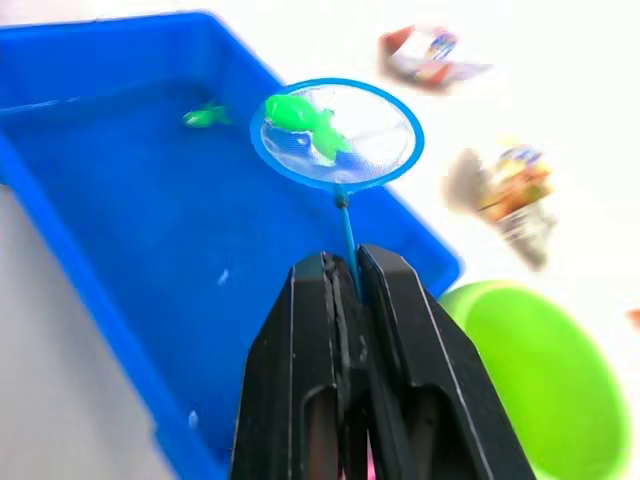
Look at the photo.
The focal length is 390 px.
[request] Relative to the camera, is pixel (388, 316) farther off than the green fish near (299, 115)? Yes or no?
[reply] no
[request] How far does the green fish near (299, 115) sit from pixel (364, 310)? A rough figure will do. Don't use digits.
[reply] one hundred thirty-one millimetres
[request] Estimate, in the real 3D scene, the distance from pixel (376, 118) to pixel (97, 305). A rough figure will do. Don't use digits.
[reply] one hundred forty-nine millimetres
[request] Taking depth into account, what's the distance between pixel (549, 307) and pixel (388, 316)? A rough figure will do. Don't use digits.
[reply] two hundred seventeen millimetres
